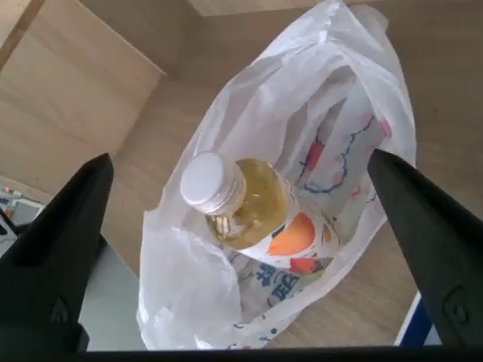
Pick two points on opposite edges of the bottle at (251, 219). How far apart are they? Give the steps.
Physical span ≈ 6.5 cm
Edge pixels: (228, 245), (287, 182)
Apparent span = √((287 - 228)² + (245 - 182)²) = 86 px
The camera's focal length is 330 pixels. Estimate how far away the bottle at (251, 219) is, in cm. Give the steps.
Distance from the camera = focal length · physical span / apparent span = 330 · 6.5 / 86 = 24.9 cm
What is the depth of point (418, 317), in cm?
22.1
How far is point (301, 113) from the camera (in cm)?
40.2
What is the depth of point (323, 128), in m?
0.390
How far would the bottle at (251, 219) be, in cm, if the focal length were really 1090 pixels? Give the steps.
Distance from the camera = focal length · physical span / apparent span = 1090 · 6.5 / 86 = 82.4 cm
